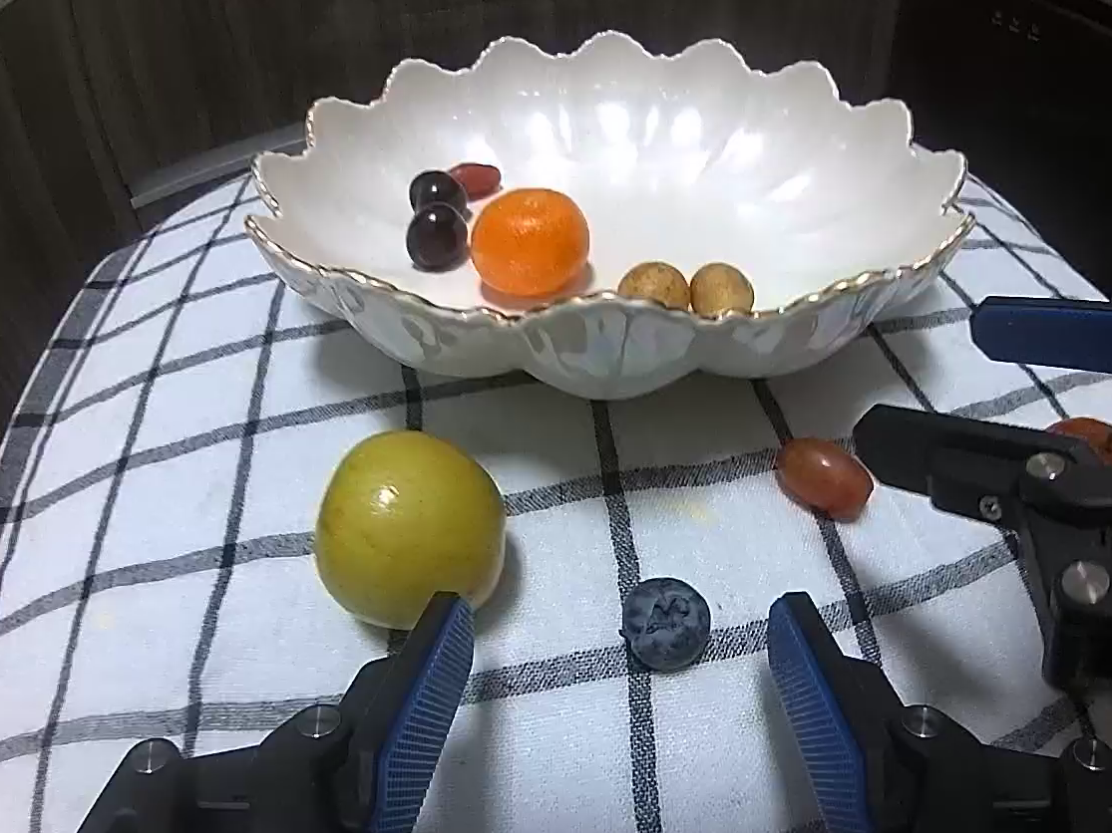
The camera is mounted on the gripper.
Using a heat-style depth colormap where near is light and far is dark, would the tangerine located at (530, 255) or the green-yellow fruit located at (410, 529) be the lighter patch? Answer the green-yellow fruit located at (410, 529) or the tangerine located at (530, 255).
the green-yellow fruit
If the rule is 'grab the tangerine located at (530, 255) unless it is farther from the camera than the blueberry', should the tangerine located at (530, 255) be grabbed?
no
Which side of the blueberry needs a block so the green-yellow fruit located at (410, 529) can't slide sideways into it, left or right, from the camera's view?
left
If the red grape located at (824, 477) gets towed away from the middle of the image, which side goes first, right or left?
right
In image coordinates where x increases rightward, what sign, positive or negative, does the horizontal displacement from the green-yellow fruit located at (410, 529) to the red grape located at (824, 477) have?
positive
